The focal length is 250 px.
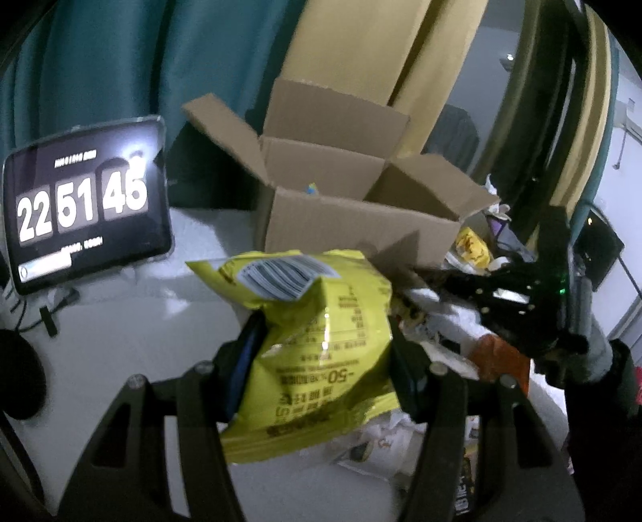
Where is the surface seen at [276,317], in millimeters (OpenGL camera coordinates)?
(-19, -27, -107)

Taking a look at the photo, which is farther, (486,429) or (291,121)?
(291,121)

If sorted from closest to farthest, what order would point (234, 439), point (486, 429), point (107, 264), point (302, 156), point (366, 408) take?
point (486, 429) → point (234, 439) → point (366, 408) → point (107, 264) → point (302, 156)

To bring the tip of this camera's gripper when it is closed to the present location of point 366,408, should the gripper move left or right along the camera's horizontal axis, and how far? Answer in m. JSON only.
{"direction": "right", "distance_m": 0.022}

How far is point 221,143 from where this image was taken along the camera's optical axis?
0.585 feet

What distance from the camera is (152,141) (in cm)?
22.2

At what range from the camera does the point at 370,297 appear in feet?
0.35

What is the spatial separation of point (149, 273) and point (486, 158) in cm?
135.0

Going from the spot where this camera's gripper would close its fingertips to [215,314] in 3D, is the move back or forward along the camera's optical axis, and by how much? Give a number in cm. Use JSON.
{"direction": "forward", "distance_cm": 10.7}

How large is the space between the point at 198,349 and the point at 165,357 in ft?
0.11

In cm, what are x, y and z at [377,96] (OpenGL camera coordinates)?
(10.3, 28.3, -35.4)

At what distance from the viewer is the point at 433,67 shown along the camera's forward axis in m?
0.30

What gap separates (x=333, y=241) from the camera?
24.6 cm

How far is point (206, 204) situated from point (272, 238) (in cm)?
23.3

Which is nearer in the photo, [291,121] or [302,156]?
[291,121]

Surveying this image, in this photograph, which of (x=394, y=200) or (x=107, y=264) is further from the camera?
(x=394, y=200)

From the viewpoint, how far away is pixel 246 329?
0.10 meters

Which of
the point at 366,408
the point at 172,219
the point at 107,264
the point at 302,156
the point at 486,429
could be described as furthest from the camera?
the point at 302,156

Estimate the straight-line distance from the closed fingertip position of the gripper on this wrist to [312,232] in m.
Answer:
0.12

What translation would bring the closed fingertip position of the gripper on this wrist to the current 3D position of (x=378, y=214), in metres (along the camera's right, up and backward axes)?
(0.062, 0.080, -0.116)

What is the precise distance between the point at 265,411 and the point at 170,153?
346mm

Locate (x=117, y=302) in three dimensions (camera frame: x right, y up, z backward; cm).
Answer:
(-21.9, -4.8, -19.8)

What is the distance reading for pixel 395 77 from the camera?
1.068 feet

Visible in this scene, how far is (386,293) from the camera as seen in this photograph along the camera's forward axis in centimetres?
11.8

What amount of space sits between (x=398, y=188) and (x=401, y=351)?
16.19 inches

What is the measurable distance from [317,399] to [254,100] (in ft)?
1.49

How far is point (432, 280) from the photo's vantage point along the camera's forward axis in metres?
0.28
